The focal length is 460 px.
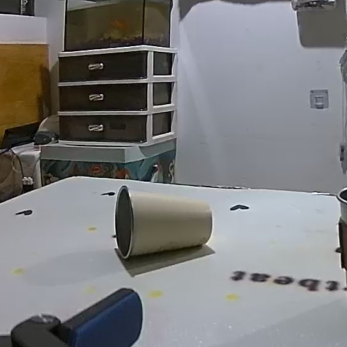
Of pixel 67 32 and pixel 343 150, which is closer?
pixel 343 150

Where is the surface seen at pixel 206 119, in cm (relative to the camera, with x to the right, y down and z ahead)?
(10.1, -16.8, 145.1)

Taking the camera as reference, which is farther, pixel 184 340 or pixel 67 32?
pixel 67 32

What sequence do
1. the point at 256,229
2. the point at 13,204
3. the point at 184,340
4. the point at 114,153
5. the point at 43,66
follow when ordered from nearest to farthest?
the point at 184,340, the point at 256,229, the point at 13,204, the point at 114,153, the point at 43,66

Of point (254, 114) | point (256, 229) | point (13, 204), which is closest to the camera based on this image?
point (256, 229)

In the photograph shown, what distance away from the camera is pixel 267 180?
1.399 m

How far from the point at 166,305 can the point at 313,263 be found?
0.174m

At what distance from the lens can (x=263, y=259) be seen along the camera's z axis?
0.506m

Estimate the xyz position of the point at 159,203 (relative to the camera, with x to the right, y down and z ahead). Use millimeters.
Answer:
(-16, 32, 514)

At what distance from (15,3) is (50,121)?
0.500 metres

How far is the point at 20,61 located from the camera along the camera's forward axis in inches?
61.24

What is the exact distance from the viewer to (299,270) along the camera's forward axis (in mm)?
467

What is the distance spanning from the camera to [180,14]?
1.420 m

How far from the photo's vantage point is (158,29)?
1.355 meters

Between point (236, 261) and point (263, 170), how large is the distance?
36.51 inches

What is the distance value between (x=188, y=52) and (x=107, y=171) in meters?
0.456

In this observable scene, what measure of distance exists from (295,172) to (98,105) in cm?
62.0

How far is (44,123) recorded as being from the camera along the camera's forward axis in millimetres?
1560

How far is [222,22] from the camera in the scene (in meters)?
1.364

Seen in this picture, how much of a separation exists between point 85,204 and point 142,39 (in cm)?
68.2

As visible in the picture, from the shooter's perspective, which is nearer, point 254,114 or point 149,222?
point 149,222

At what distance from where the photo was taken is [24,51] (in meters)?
1.574

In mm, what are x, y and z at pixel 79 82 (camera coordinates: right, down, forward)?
(-293, -268, 1370)
